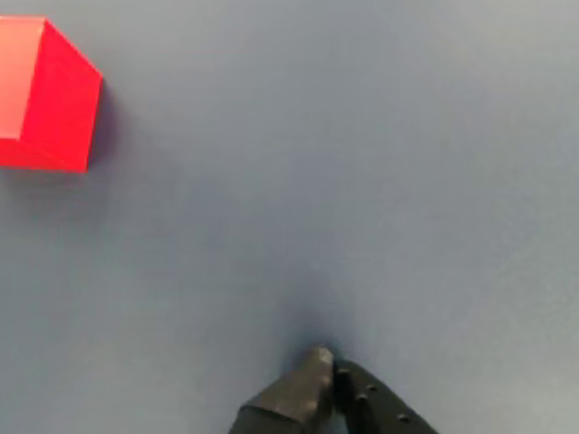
the spot at (170, 379) distance to camera (centimeters)	15
camera distance difference the spot at (80, 62) vs the red cube at pixel (2, 94) (centimeters)	2
depth of the spot at (100, 150) (centimeters)	16
depth reading for the spot at (379, 62) (centimeters)	16
range to the spot at (143, 31) (centimeters)	17
